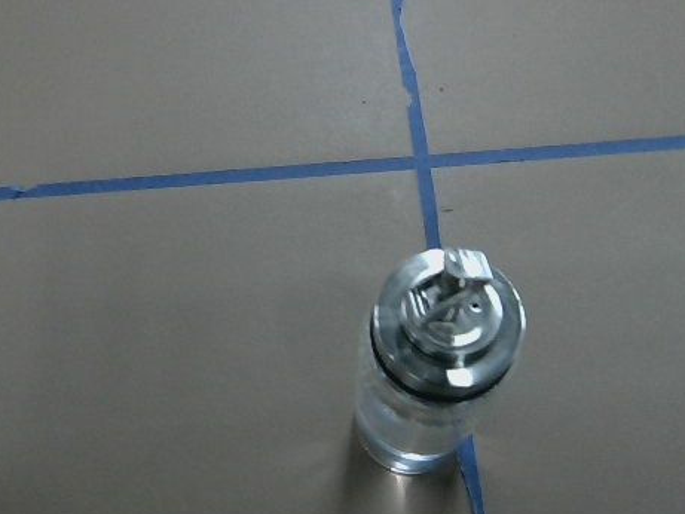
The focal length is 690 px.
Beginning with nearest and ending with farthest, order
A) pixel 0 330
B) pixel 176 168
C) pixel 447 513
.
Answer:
pixel 447 513 < pixel 0 330 < pixel 176 168

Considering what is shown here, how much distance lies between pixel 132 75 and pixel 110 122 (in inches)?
1.66

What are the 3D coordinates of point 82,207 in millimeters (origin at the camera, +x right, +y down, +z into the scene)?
(-169, -32, 438)

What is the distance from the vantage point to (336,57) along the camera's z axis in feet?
1.618

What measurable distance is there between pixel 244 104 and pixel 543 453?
0.292 metres

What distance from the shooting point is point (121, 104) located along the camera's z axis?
0.473 m

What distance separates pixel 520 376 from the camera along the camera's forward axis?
0.399 metres

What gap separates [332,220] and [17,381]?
212mm

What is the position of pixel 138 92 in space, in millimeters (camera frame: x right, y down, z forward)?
(-143, -116, 477)

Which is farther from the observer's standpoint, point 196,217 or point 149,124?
point 149,124

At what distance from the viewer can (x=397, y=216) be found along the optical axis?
0.441 metres

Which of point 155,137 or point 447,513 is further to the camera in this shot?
point 155,137

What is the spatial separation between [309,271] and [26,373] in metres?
0.178

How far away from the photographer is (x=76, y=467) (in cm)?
37.1

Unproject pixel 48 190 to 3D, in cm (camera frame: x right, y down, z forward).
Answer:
(-19.4, -4.4, 44.2)

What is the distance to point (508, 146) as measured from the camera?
1.524 ft

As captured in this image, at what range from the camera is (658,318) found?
0.416 metres

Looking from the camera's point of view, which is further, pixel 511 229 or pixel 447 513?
pixel 511 229

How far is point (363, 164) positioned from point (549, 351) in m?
0.165

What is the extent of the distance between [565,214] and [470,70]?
4.92 inches

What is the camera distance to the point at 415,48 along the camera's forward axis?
1.633 feet

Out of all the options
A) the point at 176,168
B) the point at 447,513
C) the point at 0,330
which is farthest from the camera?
the point at 176,168

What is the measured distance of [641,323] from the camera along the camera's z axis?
41.5cm
